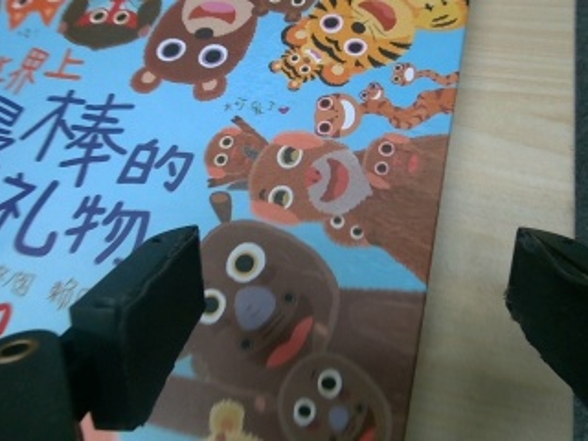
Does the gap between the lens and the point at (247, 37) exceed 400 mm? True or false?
false

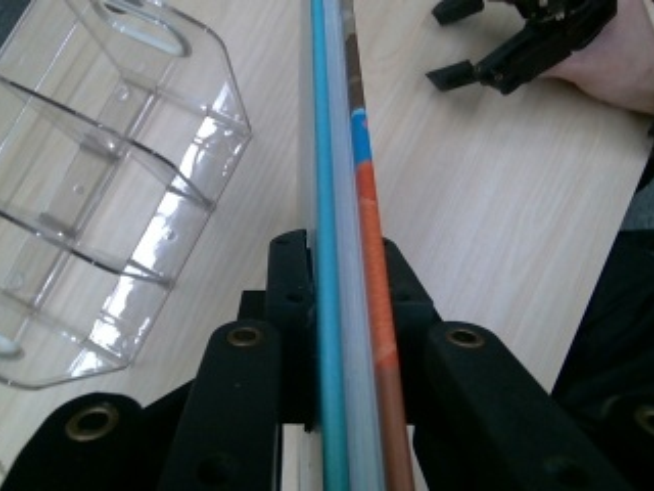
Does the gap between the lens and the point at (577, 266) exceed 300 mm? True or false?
true

